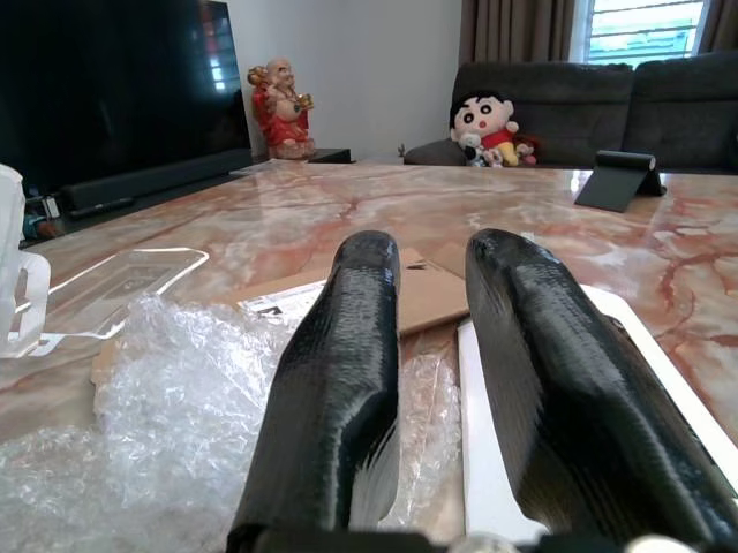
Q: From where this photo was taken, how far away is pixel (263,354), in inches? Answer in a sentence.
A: Measured from the camera, pixel (263,354) is 6.9 inches away.
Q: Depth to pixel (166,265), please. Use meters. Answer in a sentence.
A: The distance from the camera to pixel (166,265) is 0.492 meters.
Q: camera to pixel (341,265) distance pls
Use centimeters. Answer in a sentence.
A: The camera sees pixel (341,265) at a depth of 8.3 centimeters.
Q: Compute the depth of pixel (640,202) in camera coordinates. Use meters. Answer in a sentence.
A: In this image, the depth of pixel (640,202) is roughly 0.591 meters.
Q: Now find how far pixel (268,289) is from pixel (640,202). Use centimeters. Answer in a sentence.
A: The Euclidean distance from pixel (640,202) to pixel (268,289) measures 48.6 centimeters.
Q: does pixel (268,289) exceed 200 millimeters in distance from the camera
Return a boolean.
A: True
